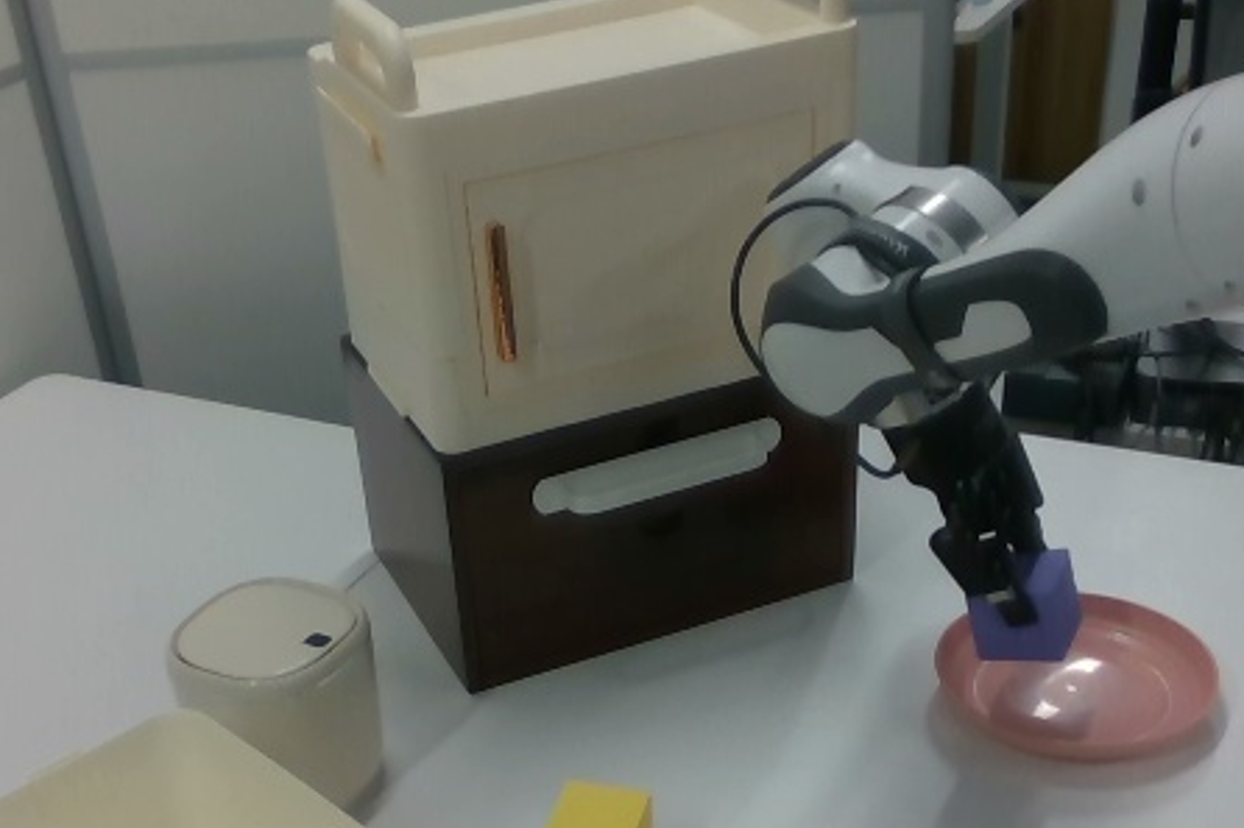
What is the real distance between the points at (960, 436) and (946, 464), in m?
0.021
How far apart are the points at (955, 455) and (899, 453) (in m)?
0.040
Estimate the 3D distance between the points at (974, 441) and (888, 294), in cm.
24.0
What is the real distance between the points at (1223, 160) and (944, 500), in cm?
42.6
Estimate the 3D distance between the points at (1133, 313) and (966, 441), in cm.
30.4
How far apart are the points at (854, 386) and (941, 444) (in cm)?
17.9
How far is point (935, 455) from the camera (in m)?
1.149
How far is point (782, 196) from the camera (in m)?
1.086
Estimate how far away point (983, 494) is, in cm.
117.3
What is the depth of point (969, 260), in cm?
88.9
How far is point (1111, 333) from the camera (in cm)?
85.4
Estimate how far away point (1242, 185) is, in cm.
75.2
